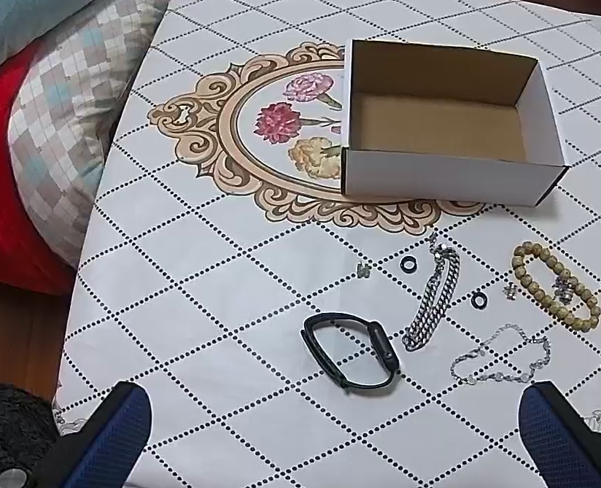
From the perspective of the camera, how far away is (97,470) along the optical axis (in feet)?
0.260

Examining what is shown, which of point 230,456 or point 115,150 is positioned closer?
point 230,456

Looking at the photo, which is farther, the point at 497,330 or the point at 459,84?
the point at 459,84

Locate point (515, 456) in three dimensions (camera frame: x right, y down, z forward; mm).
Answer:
(160, 161, 283)

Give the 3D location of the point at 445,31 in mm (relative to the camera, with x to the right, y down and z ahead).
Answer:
(158, -238, 441)

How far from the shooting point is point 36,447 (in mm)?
288

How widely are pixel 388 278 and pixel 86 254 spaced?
0.262 meters

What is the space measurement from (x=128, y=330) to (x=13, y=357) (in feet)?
2.187

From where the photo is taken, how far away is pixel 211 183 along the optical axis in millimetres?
386

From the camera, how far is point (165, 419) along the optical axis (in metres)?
0.314

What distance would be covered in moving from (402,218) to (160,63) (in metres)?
0.311

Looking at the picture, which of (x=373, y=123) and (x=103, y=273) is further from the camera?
(x=373, y=123)

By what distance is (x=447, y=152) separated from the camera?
37.8 cm

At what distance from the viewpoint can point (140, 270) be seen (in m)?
0.360

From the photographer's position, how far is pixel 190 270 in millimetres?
357

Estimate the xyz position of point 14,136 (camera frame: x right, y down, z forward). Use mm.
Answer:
(-303, -113, 393)

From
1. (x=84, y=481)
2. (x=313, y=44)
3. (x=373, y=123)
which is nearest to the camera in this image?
(x=84, y=481)

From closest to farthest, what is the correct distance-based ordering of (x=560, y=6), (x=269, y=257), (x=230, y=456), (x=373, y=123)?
(x=230, y=456) → (x=269, y=257) → (x=373, y=123) → (x=560, y=6)

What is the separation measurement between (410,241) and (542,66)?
20.0 centimetres

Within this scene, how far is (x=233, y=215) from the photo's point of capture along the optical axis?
0.373m

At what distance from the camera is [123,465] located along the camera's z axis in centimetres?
9.1

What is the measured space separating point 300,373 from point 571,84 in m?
0.412

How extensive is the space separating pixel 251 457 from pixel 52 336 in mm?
682
